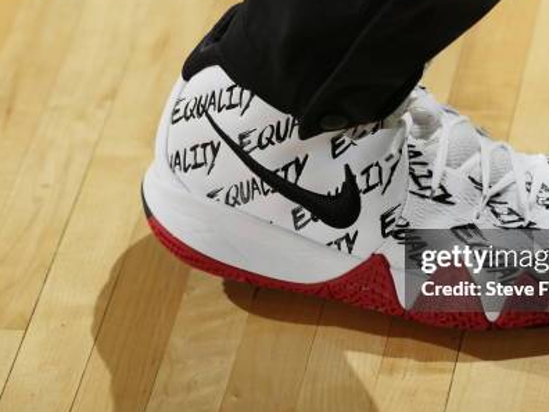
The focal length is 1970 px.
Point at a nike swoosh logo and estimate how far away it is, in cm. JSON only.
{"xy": [301, 196], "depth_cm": 113.1}
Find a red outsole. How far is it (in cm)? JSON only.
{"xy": [381, 290], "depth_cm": 115.3}
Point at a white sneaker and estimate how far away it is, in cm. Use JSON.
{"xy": [380, 199], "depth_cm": 113.8}
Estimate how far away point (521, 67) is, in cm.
130.6
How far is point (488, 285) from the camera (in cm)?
114.1
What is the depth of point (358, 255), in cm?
114.5
